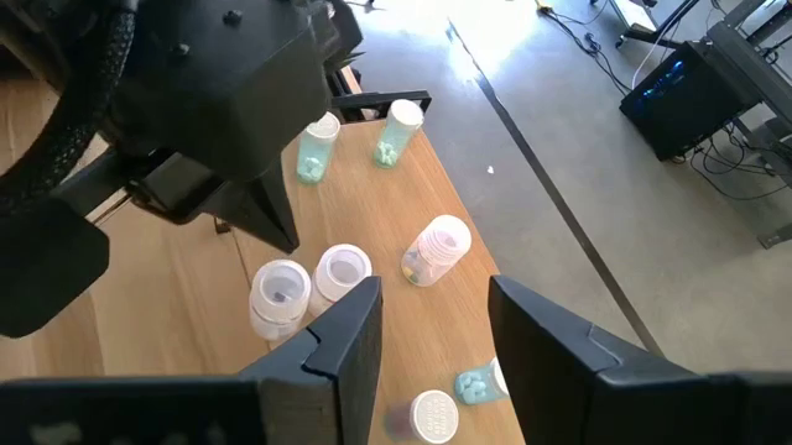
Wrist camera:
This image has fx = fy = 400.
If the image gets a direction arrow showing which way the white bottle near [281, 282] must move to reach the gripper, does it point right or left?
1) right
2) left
1
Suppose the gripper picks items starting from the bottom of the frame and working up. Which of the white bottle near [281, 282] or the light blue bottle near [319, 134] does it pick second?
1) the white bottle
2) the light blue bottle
2
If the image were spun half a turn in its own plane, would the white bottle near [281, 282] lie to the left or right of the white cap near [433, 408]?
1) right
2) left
1
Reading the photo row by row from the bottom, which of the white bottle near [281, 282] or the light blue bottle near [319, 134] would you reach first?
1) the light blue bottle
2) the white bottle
2
